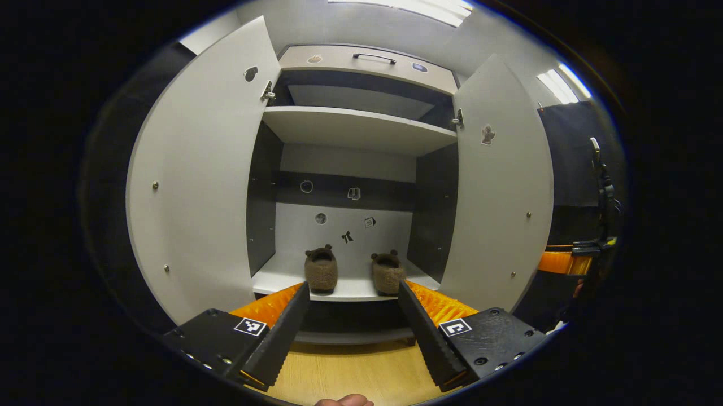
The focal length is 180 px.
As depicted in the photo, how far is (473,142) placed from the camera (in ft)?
1.092

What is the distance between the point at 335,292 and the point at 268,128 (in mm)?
507

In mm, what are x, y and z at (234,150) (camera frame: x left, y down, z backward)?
(223, -110, -248)

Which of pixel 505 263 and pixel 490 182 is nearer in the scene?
pixel 505 263

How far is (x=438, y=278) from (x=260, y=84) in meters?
0.694

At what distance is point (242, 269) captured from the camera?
30.0 cm

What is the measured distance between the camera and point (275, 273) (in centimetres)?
43.2

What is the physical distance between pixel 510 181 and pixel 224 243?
0.522 m

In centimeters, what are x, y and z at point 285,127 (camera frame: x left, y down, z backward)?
(20.3, -23.7, -41.3)

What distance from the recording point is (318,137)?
0.501 metres

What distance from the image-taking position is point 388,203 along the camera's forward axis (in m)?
0.642

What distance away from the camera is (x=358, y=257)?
0.626 meters

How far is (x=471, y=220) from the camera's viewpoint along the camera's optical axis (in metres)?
0.340

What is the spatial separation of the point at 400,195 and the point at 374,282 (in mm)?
360

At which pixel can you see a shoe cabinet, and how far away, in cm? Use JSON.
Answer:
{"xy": [361, 119], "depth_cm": 36.7}

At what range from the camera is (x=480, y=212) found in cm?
31.7

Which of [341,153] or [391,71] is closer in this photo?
[391,71]

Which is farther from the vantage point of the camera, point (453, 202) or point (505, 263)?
point (453, 202)
